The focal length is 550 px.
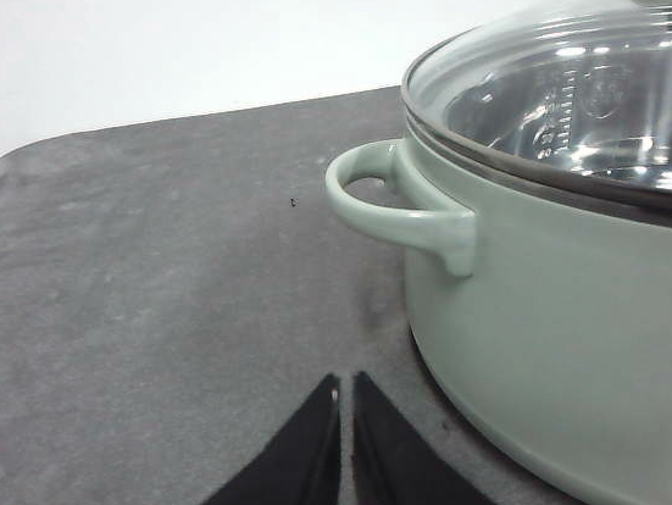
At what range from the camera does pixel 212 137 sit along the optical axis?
2.144 feet

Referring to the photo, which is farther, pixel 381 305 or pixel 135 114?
pixel 135 114

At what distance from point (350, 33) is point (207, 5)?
0.170 metres

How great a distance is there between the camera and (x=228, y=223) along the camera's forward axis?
459 millimetres

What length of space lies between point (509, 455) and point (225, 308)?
0.202m

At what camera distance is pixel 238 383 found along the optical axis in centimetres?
30.3

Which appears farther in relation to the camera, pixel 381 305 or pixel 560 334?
pixel 381 305

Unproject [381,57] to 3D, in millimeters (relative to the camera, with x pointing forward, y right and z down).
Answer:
(701, 57, -246)

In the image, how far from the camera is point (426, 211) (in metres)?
0.180

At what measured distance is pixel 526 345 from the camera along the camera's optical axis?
18.0cm

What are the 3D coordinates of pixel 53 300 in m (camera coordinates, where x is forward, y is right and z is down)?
(0.395, -0.197, 0.034)

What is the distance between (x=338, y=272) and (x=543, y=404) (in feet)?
0.678

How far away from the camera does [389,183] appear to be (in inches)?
9.27

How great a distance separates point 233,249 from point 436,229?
0.886 feet

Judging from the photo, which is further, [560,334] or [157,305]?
[157,305]

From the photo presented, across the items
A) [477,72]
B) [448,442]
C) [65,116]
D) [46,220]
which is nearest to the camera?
[448,442]

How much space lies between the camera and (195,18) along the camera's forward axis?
0.660 metres

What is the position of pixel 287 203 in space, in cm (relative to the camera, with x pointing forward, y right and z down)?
(47.9, -4.2, -4.3)

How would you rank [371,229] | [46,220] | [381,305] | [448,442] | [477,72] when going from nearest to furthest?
[371,229]
[448,442]
[477,72]
[381,305]
[46,220]

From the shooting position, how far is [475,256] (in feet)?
0.597

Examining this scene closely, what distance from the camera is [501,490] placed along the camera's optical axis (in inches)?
8.96

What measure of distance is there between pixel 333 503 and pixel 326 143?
508mm

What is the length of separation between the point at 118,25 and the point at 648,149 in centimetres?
58.4
